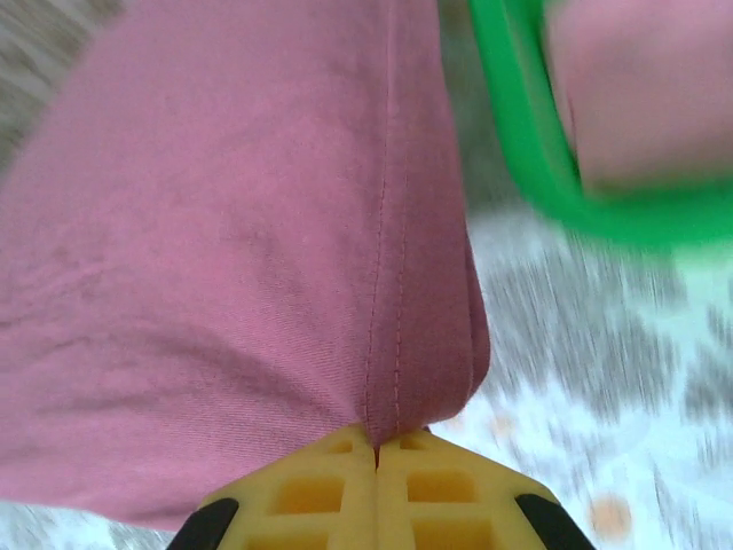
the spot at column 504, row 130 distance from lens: 8.0 inches.
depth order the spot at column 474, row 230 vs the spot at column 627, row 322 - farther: The spot at column 474, row 230.
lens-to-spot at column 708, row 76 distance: 9.5 inches.
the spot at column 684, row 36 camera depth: 9.8 inches.
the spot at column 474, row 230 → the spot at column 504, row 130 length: 4.1 inches.
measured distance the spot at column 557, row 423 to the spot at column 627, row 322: 2.7 inches.
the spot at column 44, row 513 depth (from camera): 16.1 inches.
